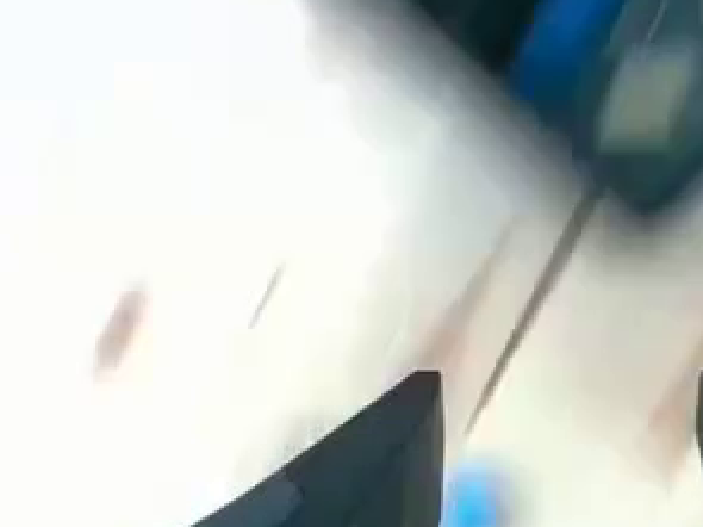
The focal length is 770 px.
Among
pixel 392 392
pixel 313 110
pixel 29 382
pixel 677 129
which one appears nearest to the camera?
pixel 392 392

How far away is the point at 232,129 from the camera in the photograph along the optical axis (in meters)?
0.187

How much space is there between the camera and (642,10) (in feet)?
0.497

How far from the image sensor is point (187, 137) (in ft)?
0.624

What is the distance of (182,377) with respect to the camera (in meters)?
0.191

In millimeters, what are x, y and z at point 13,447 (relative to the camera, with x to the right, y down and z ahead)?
(-80, 45, 205)

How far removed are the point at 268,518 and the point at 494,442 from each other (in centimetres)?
10.9

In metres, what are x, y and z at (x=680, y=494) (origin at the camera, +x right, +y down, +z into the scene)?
(0.070, 0.050, 0.155)

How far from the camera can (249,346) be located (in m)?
0.186

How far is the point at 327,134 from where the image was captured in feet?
0.588

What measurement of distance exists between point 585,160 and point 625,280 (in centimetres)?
2.7

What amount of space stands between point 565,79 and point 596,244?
0.036 meters

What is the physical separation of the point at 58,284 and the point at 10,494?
53 mm

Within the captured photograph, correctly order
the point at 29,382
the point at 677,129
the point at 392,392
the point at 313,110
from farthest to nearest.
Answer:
the point at 29,382 → the point at 313,110 → the point at 677,129 → the point at 392,392

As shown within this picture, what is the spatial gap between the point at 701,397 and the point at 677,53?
0.274 feet

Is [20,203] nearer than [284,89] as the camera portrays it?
No

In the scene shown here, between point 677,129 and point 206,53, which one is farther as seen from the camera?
point 206,53

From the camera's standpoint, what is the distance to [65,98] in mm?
200

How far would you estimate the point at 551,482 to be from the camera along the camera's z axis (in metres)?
0.164

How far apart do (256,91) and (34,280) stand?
71 millimetres

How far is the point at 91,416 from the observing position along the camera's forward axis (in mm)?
199

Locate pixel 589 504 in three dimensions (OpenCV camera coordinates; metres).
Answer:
(0.052, 0.053, 0.161)
